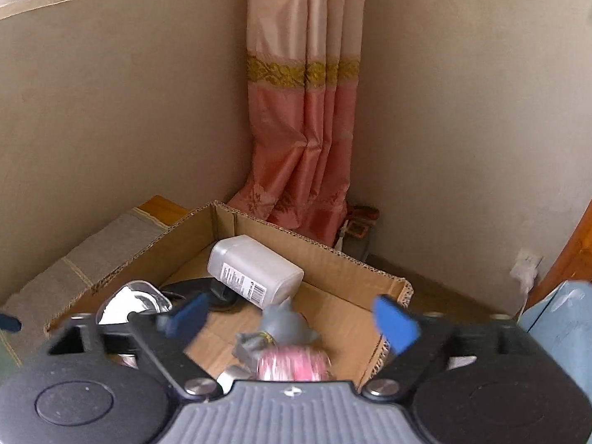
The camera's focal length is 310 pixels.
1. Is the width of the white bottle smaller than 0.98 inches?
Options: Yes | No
No
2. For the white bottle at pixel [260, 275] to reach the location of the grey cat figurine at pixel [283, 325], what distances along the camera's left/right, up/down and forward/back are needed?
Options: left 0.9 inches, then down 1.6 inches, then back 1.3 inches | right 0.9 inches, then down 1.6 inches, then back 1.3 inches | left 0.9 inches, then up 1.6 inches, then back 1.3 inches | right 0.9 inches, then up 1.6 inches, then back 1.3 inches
right 0.9 inches, then down 1.6 inches, then back 1.3 inches
